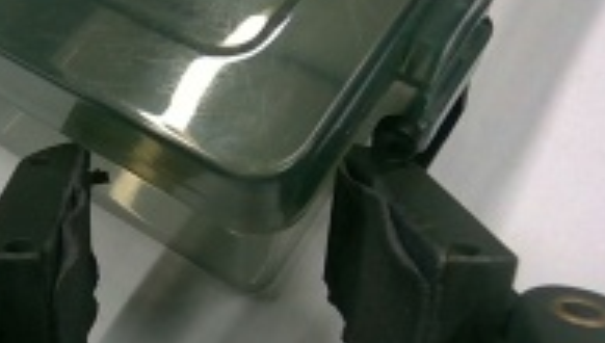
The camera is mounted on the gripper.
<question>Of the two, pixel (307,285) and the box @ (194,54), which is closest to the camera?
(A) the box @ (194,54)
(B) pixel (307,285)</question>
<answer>(A)</answer>
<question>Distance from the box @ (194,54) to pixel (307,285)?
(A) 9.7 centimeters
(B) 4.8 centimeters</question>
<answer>(B)</answer>
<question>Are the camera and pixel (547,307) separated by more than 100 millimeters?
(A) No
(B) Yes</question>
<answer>(A)</answer>
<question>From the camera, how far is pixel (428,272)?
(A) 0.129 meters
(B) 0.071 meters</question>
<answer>(B)</answer>
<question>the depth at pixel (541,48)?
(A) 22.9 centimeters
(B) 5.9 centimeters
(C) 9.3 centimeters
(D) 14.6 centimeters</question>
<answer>(D)</answer>
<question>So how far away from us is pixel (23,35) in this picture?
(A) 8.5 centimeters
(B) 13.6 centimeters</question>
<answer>(A)</answer>
